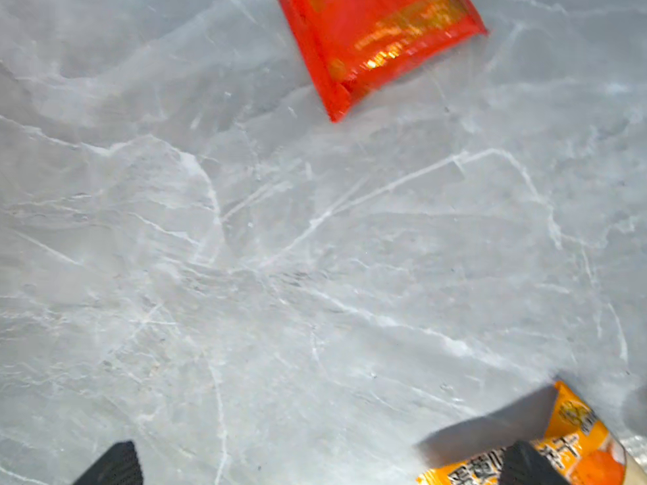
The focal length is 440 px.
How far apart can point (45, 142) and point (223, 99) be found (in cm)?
14.8

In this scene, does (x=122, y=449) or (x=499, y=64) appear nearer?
(x=122, y=449)

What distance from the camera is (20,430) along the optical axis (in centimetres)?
32.7

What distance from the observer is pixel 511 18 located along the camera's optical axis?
24.5cm

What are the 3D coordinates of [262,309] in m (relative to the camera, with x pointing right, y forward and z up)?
(-0.039, 0.280, -0.038)

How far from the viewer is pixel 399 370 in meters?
0.258

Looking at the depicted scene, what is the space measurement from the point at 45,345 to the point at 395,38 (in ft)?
1.010

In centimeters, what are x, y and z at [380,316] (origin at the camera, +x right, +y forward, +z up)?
(3.3, 26.1, -3.9)

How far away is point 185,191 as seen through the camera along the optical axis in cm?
29.5

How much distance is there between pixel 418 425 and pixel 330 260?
0.100 metres

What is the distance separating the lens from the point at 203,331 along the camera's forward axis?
290 mm

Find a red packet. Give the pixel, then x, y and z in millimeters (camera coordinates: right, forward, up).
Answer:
[382,14], at (33, 241, 119)

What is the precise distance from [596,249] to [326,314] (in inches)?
5.92

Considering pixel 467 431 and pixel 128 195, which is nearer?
pixel 467 431

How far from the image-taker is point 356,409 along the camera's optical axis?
265mm

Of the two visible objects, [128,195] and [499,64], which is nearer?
[499,64]

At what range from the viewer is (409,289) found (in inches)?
10.13

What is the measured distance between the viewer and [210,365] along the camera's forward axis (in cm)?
28.8
